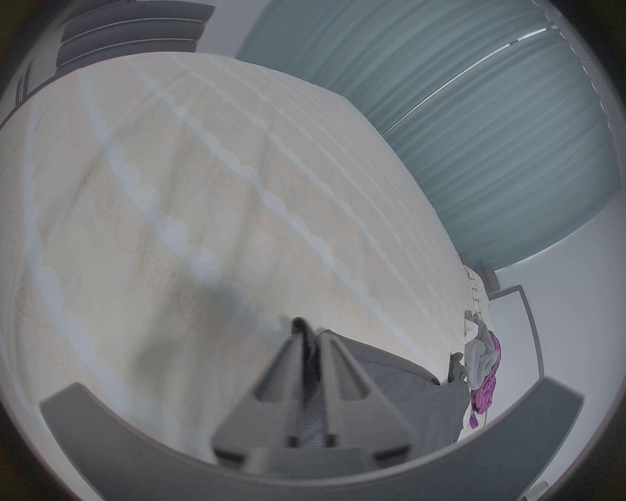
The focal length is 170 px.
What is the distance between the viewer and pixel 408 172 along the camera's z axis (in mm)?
825

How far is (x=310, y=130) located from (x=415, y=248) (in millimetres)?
304

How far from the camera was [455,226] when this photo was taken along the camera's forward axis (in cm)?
123.8

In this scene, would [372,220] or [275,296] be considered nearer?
[275,296]

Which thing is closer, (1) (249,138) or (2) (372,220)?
(1) (249,138)

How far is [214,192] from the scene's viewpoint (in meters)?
0.105

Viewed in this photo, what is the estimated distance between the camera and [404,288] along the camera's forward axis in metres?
0.222

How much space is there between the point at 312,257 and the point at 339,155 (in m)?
0.214

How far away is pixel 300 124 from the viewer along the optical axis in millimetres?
233

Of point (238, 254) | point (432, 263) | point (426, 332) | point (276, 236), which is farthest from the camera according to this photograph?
point (432, 263)

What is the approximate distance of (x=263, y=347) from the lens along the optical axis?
88 millimetres

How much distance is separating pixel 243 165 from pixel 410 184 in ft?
2.528

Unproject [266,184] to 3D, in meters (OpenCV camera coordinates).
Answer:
(-0.040, -0.057, 0.138)

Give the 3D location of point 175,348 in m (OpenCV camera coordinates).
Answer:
(-0.067, 0.048, 0.061)

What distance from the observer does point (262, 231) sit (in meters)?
0.119

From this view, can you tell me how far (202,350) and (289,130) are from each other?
25.5cm

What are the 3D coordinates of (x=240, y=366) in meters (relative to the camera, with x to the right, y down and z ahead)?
(-0.039, 0.063, 0.076)

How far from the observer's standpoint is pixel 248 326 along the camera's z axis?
89 millimetres

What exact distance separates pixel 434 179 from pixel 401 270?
4.431 feet

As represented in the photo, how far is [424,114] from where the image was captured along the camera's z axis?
0.862 meters

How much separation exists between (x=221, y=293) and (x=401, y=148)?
148.2 cm

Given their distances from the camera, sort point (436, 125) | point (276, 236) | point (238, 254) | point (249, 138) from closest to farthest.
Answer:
point (238, 254)
point (276, 236)
point (249, 138)
point (436, 125)
